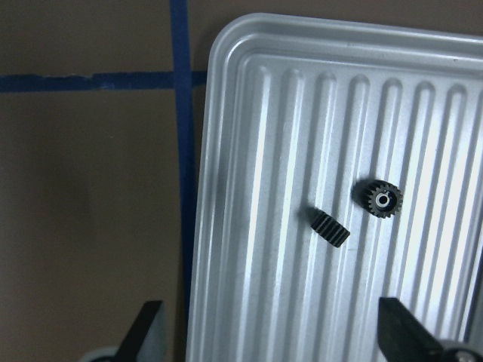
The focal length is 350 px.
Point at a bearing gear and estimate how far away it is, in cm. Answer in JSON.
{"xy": [381, 197], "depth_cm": 21.5}
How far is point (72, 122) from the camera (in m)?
0.207
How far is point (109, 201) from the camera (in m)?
0.215
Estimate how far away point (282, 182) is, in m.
0.217
